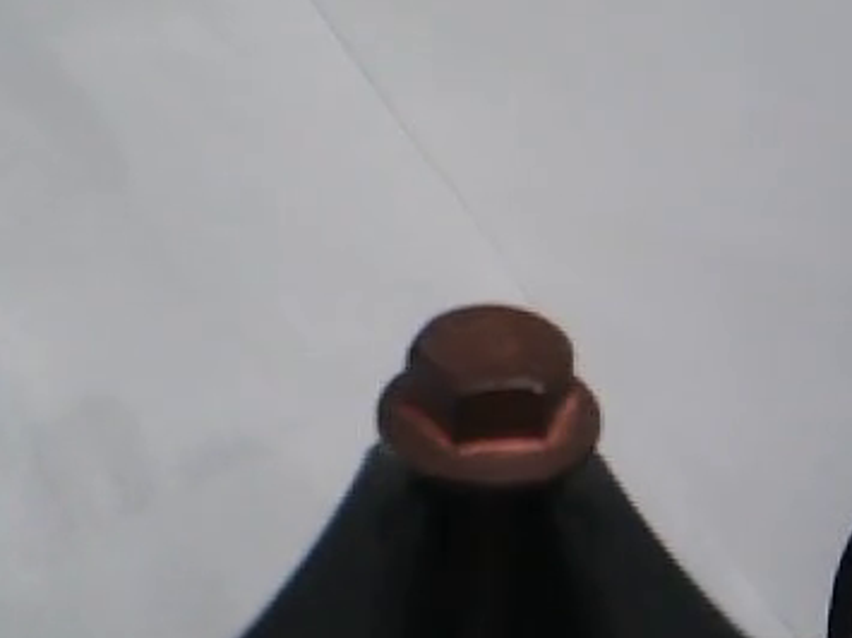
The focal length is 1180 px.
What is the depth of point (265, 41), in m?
0.677
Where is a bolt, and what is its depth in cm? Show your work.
Pixel: (488, 406)
Endpoints: (385, 395), (591, 395)
Size in the image = 591 − 385 = 206 px
True size ≈ 1.9 cm
Distance = focal length × true size ÷ size in the image = 1180 × 1.9 ÷ 206 = 10.9 cm
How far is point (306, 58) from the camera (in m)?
0.698
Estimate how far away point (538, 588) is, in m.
0.106
